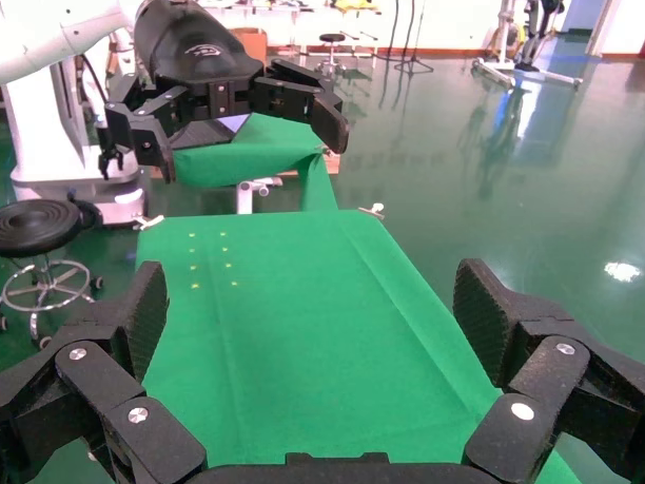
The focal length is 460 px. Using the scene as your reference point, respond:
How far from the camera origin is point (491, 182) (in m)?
2.83

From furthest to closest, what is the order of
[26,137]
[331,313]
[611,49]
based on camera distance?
[611,49]
[26,137]
[331,313]

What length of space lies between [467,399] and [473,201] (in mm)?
2082

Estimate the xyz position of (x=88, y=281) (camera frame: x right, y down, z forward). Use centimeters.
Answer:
(-84.4, 14.1, 158.3)

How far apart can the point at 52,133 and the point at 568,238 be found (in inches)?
95.00

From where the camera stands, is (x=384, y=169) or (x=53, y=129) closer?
(x=53, y=129)

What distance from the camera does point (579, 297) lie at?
1977 mm

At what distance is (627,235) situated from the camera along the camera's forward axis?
2396mm

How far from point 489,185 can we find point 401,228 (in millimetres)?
788

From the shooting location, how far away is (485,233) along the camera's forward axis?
93.24 inches

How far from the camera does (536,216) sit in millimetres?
2527

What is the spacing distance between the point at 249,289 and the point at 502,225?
6.227ft

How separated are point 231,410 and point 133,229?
161.6 centimetres

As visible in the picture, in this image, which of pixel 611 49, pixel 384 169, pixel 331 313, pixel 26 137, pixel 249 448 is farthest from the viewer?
pixel 611 49

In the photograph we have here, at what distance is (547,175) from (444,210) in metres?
0.88

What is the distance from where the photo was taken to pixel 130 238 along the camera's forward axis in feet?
6.48

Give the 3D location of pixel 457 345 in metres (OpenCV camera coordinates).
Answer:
(0.225, 0.173, 0.789)

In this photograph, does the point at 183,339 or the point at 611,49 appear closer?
the point at 183,339

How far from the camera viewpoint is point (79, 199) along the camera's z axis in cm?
192.7

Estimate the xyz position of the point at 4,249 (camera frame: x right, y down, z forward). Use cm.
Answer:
(-91.0, 2.1, 123.4)

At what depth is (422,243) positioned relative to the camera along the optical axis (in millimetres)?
2263

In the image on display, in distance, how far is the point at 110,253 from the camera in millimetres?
1874

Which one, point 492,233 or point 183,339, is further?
point 492,233
